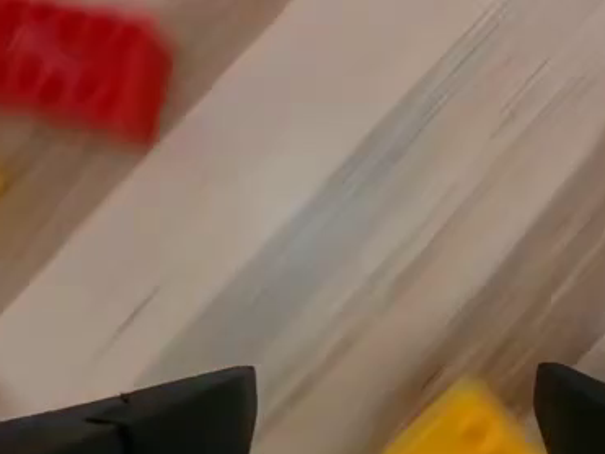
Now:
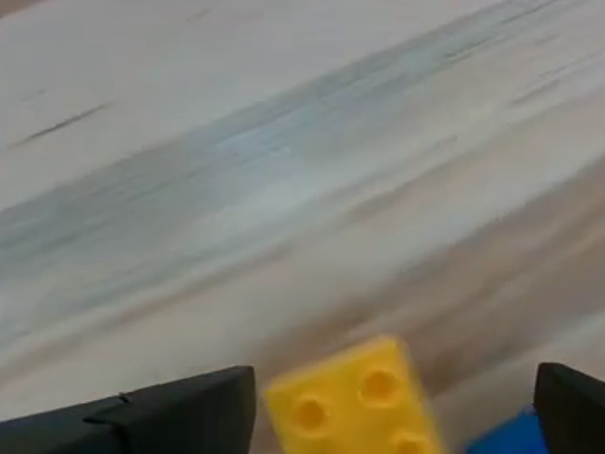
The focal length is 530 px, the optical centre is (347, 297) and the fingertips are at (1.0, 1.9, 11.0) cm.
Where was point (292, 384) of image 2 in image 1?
out of view
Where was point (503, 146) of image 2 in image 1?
[506, 167]
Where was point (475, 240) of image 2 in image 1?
[512, 261]
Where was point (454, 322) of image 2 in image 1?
[520, 340]
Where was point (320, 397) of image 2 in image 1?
out of view
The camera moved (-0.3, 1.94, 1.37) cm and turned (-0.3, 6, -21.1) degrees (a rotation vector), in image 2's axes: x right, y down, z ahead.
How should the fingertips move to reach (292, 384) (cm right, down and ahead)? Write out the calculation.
In image 1: out of view, so can't triangulate
Depth: about 12.0 cm
Right of the camera = (x - centre x) * depth / focal length = (292 - 347) * 12.0 / 530 = -1.2 cm
Down from the camera = (y - centre y) * depth / focal length = (384 - 297) * 12.0 / 530 = 2.0 cm
From the fingertips = (right, down, depth) - fingertips = (-1.2, 2.0, 12.0) - (1.0, 1.9, 11.0) = (-2.2, 0.1, 1.0) cm
If I closed now, would that point be between the fingertips? maybe
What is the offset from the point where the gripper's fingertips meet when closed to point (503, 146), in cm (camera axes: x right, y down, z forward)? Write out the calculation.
In image 1: (506, 167)
Lens distortion: small
Without the rotation = (506, 167) rotated by (0.3, -6, 21.1) degrees = (484, 222)
Parallax in y = 222 - 146 = 76 px
Pixels from centre = 222 - 297 = -75 px
Depth = (focal length * move down - pixels from centre * move ahead) / parallax = (530 * 1.94 - (-75) * 1.37) / 76 = (1028.2 - (-102.75)) / 76 = 1130.95 / 76 = 14.9 cm
Right of the camera = (x - centre x) * depth / focal length = (503 - 347) * 14.9 / 530 = 4.4 cm
Down from the camera = (y - centre y) * depth / focal length = (146 - 297) * 14.9 / 530 = -4.2 cm
From the fingertips = (right, down, depth) - fingertips = (4.4, -4.2, 14.9) - (1.0, 1.9, 11.0) = (3.4, -6.1, 3.9) cm
If I closed now, would that point be between the fingertips? no
